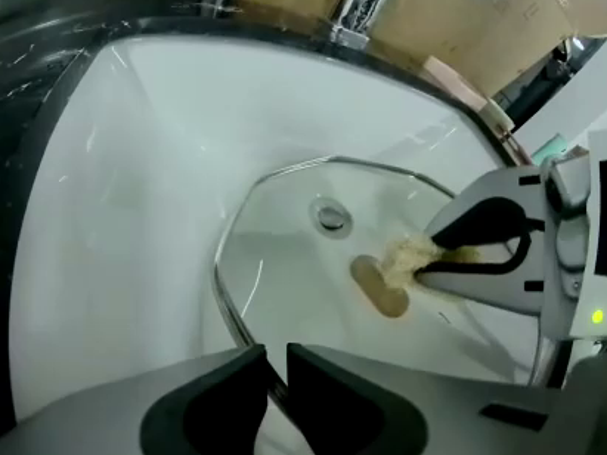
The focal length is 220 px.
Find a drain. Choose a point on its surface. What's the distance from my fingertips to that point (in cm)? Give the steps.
Where the fingertips would meet: pixel (288, 340), depth ≈ 11.0 cm
Drain: pixel (333, 217), depth ≈ 27.1 cm
Ahead = object depth − fingertip depth = 27.1 − 11.0 = 16.1 cm
Right of the fingertips ≈ 6.7 cm
Down from the fingertips ≈ -7.8 cm
Distance = √(ahead² + right² + down²) = √(16.1² + 6.7² + (-7.8)²) = 19.1 cm
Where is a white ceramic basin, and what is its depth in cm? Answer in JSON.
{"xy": [169, 129], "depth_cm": 18.1}
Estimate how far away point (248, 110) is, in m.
0.20
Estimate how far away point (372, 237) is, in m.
0.26
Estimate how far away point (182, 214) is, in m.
0.16
